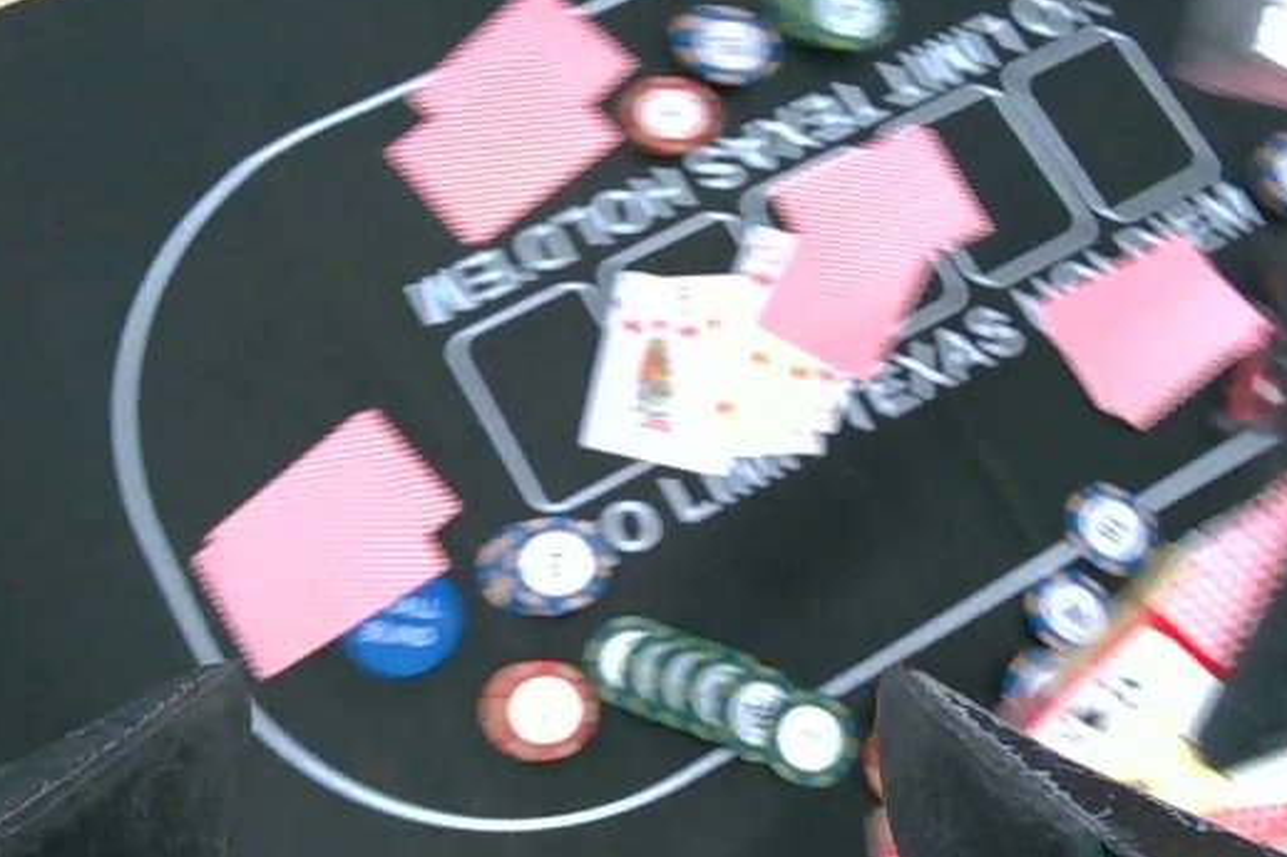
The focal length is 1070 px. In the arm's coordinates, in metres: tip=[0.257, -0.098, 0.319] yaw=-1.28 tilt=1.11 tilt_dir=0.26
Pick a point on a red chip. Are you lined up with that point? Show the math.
Red chip: pixel (537, 709)
Going straight down, the gripper lands at: (548, 758)
Offset right in the picture: about -0.005 m
Offset up in the picture: about 0.019 m
Picture right, in the arm's axes = (cos(yaw), sin(yaw)) = (cos(-1.28), sin(-1.28)) = (0.287, -0.958)
Picture up, in the arm's axes = (-sin(yaw), cos(yaw)) = (0.958, 0.287)
Move = offset right * picture right + offset up * picture up = -0.005 * (0.287, -0.958) + 0.019 * (0.958, 0.287) = (0.017, 0.010) m
New position = tip + move = (0.257, -0.098) + (0.017, 0.010) = (0.274, -0.088) m
Length of the move = sqrt(0.017^2 + 0.010^2) = 0.01972 m
Lined up (within 0.02 m)? 0.01972 < 0.02, so yes
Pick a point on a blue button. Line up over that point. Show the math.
Blue button: pixel (401, 647)
Going straight down, the gripper lands at: (548, 758)
Offset right in the picture: about -0.062 m
Offset up in the picture: about 0.045 m
Picture right, in the arm's axes = (cos(yaw), sin(yaw)) = (cos(-1.28), sin(-1.28)) = (0.287, -0.958)
Picture up, in the arm's axes = (-sin(yaw), cos(yaw)) = (0.958, 0.287)
Move = offset right * picture right + offset up * picture up = -0.062 * (0.287, -0.958) + 0.045 * (0.958, 0.287) = (0.025, 0.072) m
New position = tip + move = (0.257, -0.098) + (0.025, 0.072) = (0.282, -0.026) m
Length of the move = sqrt(0.025^2 + 0.072^2) = 0.076 m
Lined up to begin with (within 0.02 m)? 0.076 >= 0.02, so no
